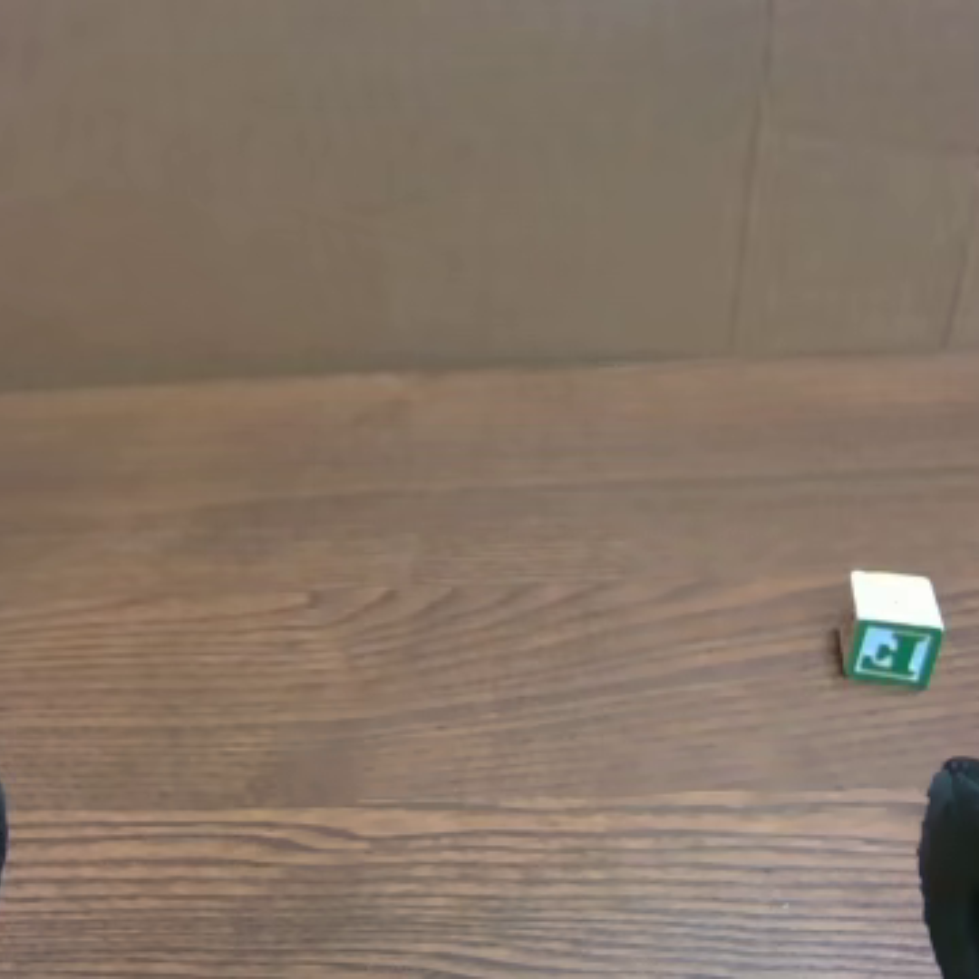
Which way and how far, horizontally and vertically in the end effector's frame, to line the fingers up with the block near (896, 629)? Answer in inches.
right 6.4; down 4.5
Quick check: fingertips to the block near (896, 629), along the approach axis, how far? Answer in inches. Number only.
7.7
